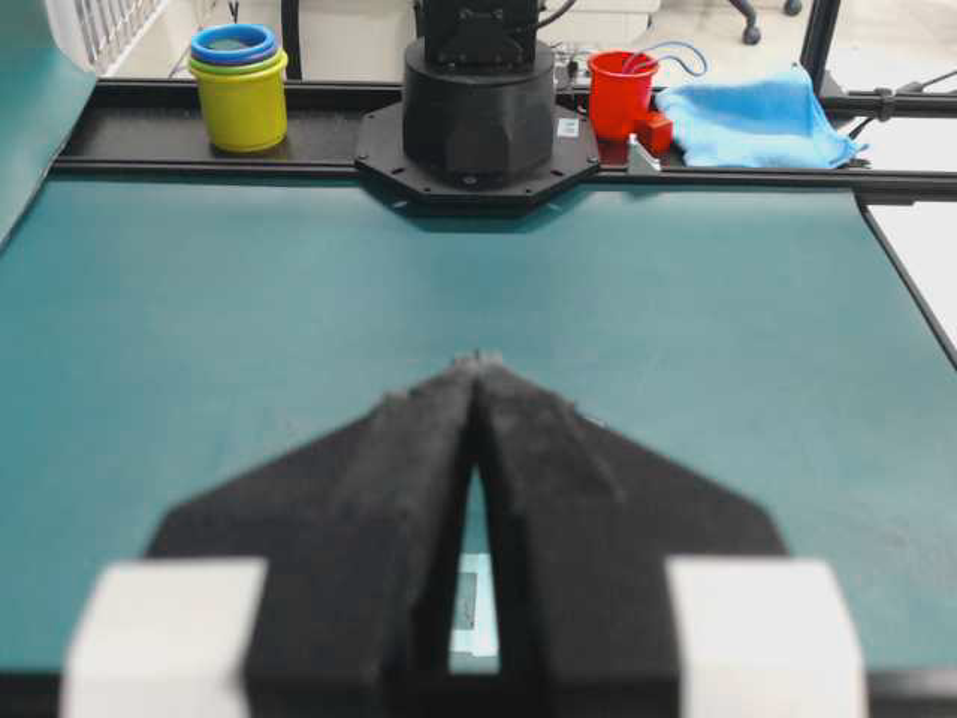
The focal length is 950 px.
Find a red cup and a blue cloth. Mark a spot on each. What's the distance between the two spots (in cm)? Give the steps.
Red cup: pixel (621, 90), depth ≈ 84.6 cm
Blue cloth: pixel (755, 121), depth ≈ 90.6 cm
Offset across the image ≈ 13.9 cm
Depth offset = 90.6 − 84.6 = 6.0 cm
Straight-line distance = √(offset across the image² + depth offset²) = √(13.9² + 6.0²) = 15.1 cm
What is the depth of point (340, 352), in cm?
62.5
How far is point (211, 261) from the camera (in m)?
0.73
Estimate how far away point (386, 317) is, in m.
0.66
